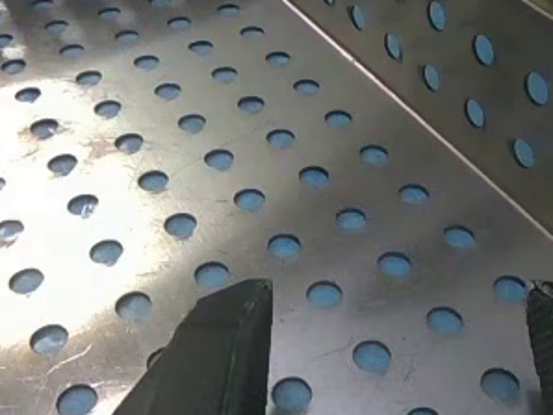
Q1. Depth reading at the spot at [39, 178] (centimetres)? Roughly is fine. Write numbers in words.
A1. Sixteen centimetres.

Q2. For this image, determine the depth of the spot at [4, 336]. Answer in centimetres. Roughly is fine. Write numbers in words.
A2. Thirteen centimetres.

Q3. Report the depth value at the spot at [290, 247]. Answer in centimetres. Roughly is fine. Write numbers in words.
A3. Fourteen centimetres.

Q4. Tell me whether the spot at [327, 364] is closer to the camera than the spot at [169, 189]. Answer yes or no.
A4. Yes.

